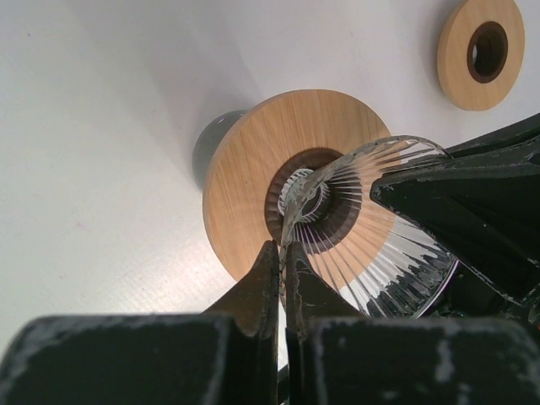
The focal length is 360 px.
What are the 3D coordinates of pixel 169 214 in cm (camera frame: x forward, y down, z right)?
(31.3, 1.0, -8.6)

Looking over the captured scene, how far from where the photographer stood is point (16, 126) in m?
0.256

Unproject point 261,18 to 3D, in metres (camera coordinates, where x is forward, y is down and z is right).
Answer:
(0.298, -0.151, -0.007)

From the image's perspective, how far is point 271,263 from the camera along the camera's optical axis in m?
0.114

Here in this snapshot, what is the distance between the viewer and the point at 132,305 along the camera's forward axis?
323 millimetres

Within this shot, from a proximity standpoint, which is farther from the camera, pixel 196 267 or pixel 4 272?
pixel 196 267

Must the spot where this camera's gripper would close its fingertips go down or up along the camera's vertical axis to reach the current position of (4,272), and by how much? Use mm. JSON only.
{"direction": "down", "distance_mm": 33}

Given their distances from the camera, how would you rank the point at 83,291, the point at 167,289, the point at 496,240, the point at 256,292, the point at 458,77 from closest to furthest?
the point at 256,292 → the point at 496,240 → the point at 83,291 → the point at 167,289 → the point at 458,77

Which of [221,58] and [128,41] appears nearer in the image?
[128,41]

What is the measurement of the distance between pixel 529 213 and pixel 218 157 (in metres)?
0.131

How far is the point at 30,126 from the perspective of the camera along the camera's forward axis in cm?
25.9

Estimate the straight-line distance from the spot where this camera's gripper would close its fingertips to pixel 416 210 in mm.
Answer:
64

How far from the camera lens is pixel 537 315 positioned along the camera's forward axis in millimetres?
130

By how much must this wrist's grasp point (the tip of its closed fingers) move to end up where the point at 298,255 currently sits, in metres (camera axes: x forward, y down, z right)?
(-0.028, -0.001, 0.004)

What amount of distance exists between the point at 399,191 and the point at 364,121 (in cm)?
5.1

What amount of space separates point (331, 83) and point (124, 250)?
23.6 centimetres

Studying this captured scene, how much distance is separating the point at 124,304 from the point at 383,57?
334 millimetres

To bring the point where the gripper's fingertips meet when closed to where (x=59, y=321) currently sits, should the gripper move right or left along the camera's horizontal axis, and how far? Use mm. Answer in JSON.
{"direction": "left", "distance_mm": 26}

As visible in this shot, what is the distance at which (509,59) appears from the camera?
1.262 feet

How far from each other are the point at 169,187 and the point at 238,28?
0.465 feet

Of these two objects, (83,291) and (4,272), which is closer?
(4,272)

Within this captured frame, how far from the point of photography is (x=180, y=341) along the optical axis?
33mm

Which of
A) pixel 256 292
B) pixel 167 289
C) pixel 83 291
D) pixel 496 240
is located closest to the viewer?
pixel 256 292

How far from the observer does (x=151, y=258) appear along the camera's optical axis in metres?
0.318

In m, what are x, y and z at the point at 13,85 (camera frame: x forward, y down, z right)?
(0.249, -0.078, -0.171)

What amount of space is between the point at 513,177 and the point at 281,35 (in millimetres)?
241

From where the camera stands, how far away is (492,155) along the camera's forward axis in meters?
0.132
